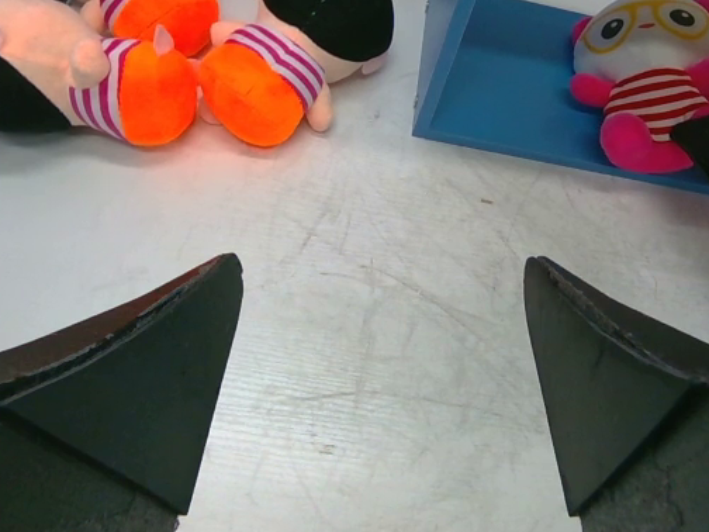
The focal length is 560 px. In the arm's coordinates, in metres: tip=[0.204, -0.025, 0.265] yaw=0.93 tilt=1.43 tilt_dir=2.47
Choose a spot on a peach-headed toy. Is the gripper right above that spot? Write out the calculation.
Peach-headed toy: pixel (38, 73)
Where the gripper would land: (325, 422)
Offset right in the picture ≈ -0.210 m
Offset up in the picture ≈ 0.194 m
Picture right, in the arm's axes = (cos(yaw), sin(yaw)) = (cos(0.93), sin(0.93)) = (0.598, 0.802)
Picture up, in the arm's axes = (-sin(yaw), cos(yaw)) = (-0.802, 0.598)
Move = offset right * picture right + offset up * picture up = -0.210 * (0.598, 0.802) + 0.194 * (-0.802, 0.598) = (-0.281, -0.052) m
Target = tip + move = (0.204, -0.025) + (-0.281, -0.052) = (-0.077, -0.077) m
Length of the move = sqrt((-0.281)^2 + (-0.052)^2) = 0.286 m
Lined up (within 0.02 m)? 0.286 >= 0.02, so no
